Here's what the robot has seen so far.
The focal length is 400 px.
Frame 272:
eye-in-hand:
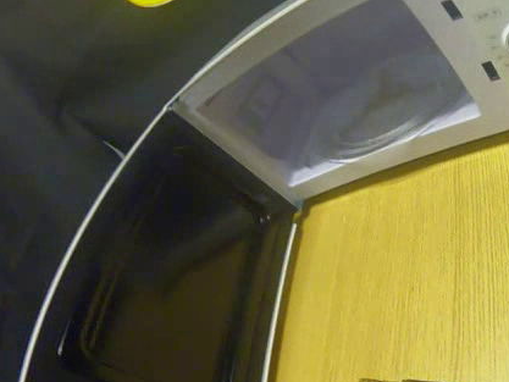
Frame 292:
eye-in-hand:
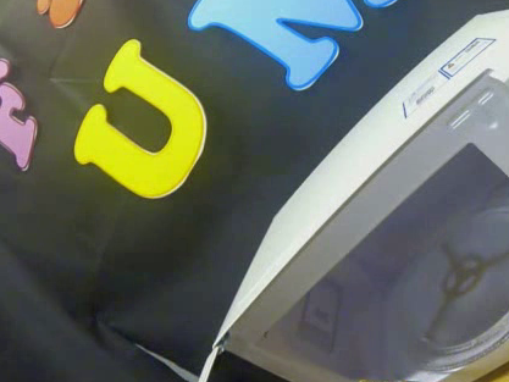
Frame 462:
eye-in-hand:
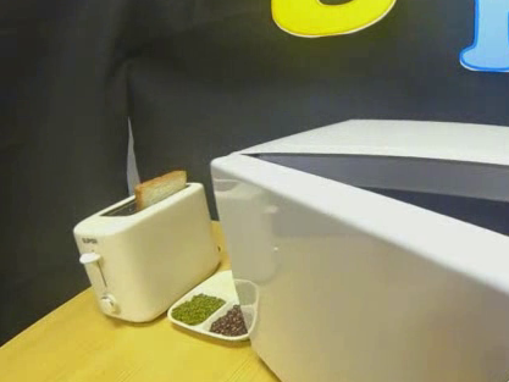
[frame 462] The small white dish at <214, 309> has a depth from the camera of 55 cm.
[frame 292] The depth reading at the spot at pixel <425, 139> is 22 cm.
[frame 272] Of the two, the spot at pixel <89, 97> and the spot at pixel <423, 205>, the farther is the spot at pixel <89, 97>.
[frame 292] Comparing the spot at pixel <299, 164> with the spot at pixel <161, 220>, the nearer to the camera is the spot at pixel <299, 164>.
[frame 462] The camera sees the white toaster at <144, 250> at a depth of 56 cm.
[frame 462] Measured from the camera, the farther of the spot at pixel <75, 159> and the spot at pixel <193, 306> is the spot at pixel <75, 159>.
